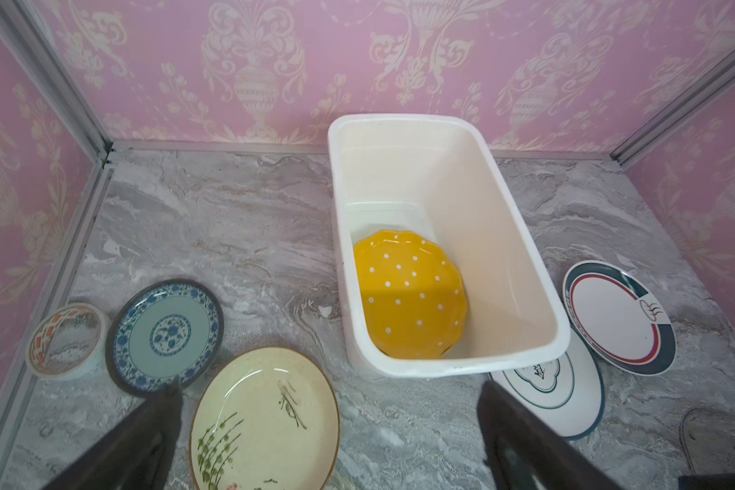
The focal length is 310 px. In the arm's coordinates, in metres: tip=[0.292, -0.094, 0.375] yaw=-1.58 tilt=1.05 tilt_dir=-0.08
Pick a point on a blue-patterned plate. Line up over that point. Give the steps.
Blue-patterned plate: at (165, 334)
Where the gripper would land: (291, 430)
Offset right in the image ≈ -0.186 m
Offset up in the image ≈ 0.109 m
Image right, in the arm's axes = (cos(yaw), sin(yaw)) = (cos(-1.58), sin(-1.58)) = (-0.009, -1.000)
Image up, in the arm's axes = (-sin(yaw), cos(yaw)) = (1.000, -0.009)
Move = offset right × image right + offset up × image up = -0.186 × (-0.009, -1.000) + 0.109 × (1.000, -0.009) = (0.111, 0.185) m
New position = tip + move = (0.292, -0.094) + (0.111, 0.185) = (0.403, 0.091) m
Distance to move = √(0.111² + 0.185²) = 0.216 m
Lined up before the move (within 0.02 m)? 0.216 ≥ 0.02, so no
